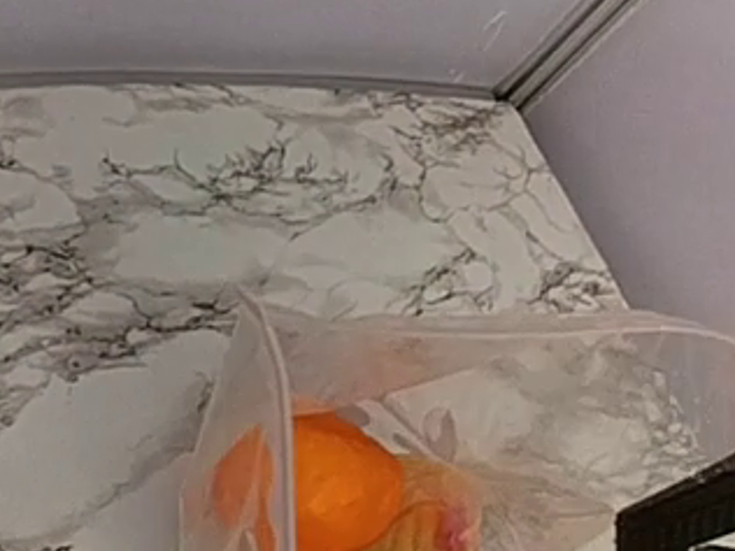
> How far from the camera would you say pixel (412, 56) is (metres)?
0.74 m
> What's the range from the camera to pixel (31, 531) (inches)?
14 in
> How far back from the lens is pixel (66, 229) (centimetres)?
46 cm
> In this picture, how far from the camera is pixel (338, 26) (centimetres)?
65 cm
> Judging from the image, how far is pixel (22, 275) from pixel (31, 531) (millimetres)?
151 mm
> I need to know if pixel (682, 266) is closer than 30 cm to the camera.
no
